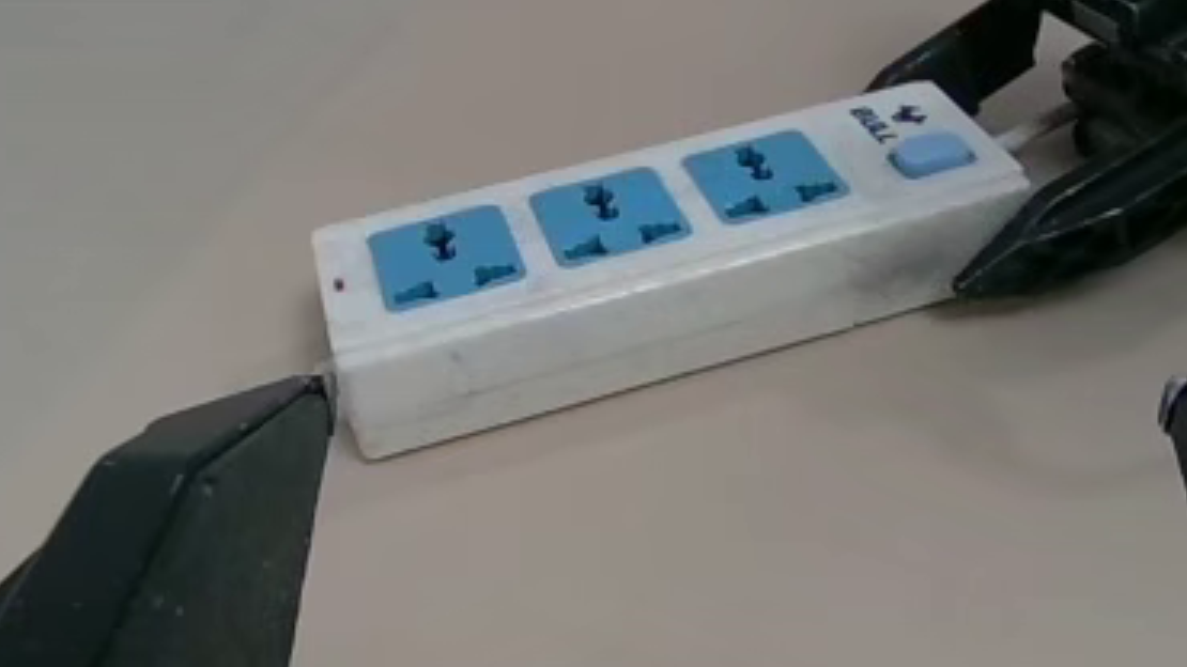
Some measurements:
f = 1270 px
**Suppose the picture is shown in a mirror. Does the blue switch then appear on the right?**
No.

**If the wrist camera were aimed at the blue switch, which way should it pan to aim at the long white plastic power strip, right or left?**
Left.

